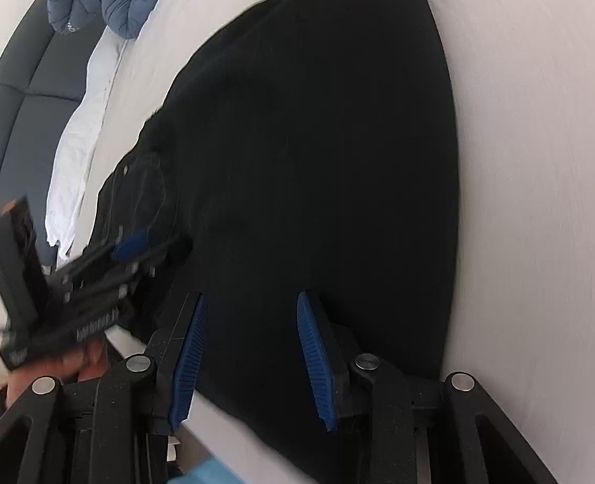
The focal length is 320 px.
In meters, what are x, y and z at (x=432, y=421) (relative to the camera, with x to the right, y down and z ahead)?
(0.040, 0.052, 0.076)

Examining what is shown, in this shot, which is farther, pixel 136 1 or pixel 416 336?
pixel 136 1

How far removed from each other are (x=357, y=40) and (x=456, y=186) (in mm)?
81

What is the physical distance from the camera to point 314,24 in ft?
0.457

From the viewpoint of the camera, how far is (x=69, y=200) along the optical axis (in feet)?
3.199

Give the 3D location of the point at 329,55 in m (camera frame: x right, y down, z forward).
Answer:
(0.018, -0.090, 0.135)

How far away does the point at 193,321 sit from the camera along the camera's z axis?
0.100 metres

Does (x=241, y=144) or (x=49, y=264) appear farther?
(x=49, y=264)

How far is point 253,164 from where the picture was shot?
17.9 centimetres

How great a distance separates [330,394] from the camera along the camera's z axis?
0.261ft

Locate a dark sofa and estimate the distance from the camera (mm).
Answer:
(8,116), 1028 mm

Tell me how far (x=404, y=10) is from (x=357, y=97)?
4.8 cm

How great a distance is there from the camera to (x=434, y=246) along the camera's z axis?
109 millimetres

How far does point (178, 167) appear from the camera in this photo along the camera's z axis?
9.86 inches

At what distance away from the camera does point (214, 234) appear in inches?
8.11

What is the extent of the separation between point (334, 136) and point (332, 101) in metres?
0.017

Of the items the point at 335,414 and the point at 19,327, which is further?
the point at 19,327

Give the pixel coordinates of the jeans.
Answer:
(312, 132)

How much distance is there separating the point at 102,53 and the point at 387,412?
1559 millimetres
